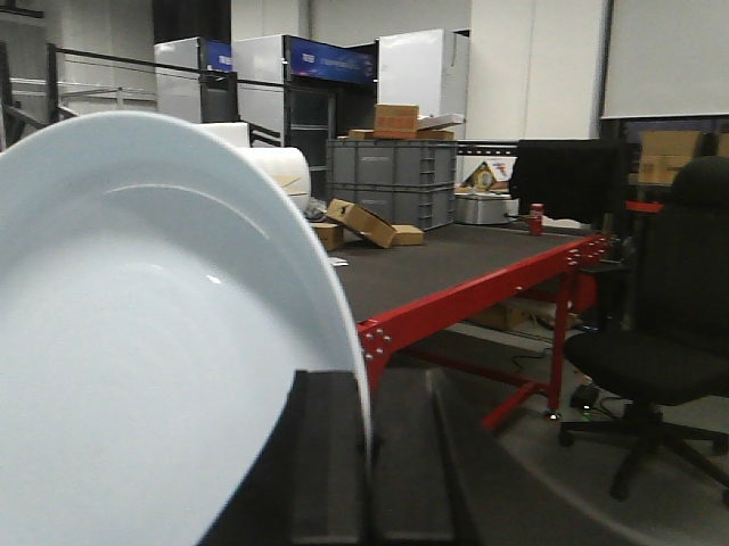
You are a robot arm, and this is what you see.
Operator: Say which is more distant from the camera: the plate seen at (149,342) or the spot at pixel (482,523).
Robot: The plate seen at (149,342), it's more distant.
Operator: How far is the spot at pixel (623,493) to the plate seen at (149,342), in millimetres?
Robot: ~2000 millimetres
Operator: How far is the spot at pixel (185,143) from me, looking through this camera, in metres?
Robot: I'd estimate 0.166 metres.
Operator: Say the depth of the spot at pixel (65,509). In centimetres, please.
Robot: Close to 16.4 centimetres.
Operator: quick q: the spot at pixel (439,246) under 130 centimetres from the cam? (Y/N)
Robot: N
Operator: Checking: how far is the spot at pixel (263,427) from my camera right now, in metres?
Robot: Around 0.160 metres.
